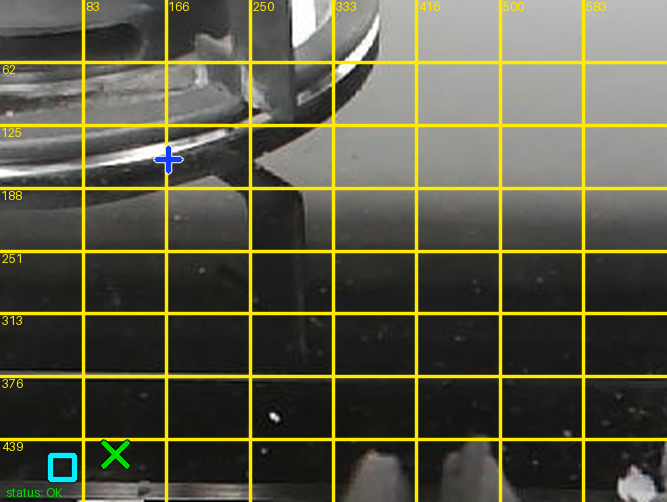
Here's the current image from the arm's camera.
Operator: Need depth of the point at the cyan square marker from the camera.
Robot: The point at the cyan square marker sits about 19 cm away.
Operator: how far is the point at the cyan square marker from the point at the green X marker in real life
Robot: They're about 1 cm apart.
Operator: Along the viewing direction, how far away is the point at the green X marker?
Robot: 19 cm, roughly.
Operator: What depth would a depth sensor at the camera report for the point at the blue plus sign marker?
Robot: Looks like 26 cm.
